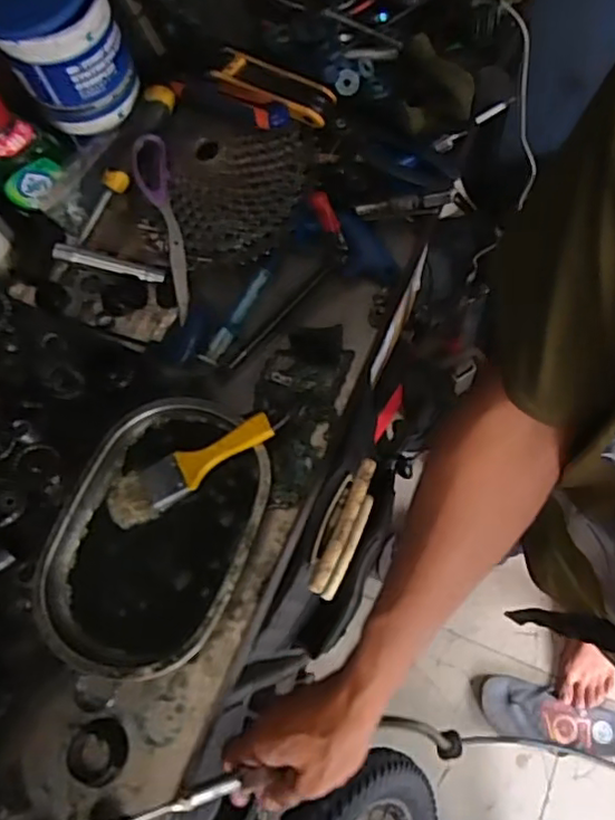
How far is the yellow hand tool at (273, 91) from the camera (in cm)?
65.5
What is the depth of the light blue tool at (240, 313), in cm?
63.3
